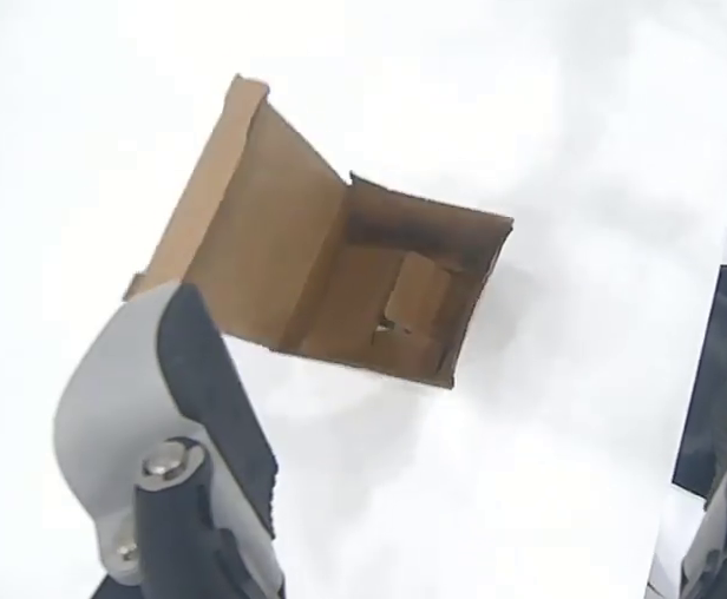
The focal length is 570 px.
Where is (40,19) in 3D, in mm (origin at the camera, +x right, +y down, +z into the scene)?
(-185, -161, 352)

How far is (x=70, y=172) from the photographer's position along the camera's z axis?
1.124 ft

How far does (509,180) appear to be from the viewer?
13.29 inches

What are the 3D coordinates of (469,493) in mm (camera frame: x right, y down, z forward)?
(60, 112, 319)

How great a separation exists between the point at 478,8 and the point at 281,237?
224 mm

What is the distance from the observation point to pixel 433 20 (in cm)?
34.8

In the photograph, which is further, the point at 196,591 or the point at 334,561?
the point at 334,561

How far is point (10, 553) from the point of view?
1.051 ft

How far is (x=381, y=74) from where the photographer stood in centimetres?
34.6

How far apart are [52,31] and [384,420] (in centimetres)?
29.4

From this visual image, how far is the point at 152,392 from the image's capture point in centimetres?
9.0

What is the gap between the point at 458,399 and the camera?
0.33 meters

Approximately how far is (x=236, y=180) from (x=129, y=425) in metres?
0.11

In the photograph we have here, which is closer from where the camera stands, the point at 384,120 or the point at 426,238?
the point at 426,238

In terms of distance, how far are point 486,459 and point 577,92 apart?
237mm

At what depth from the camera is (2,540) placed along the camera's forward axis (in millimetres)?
321

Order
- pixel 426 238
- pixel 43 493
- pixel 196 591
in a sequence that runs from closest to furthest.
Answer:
pixel 196 591 < pixel 426 238 < pixel 43 493

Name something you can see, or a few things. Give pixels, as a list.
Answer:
- carton (315,256)
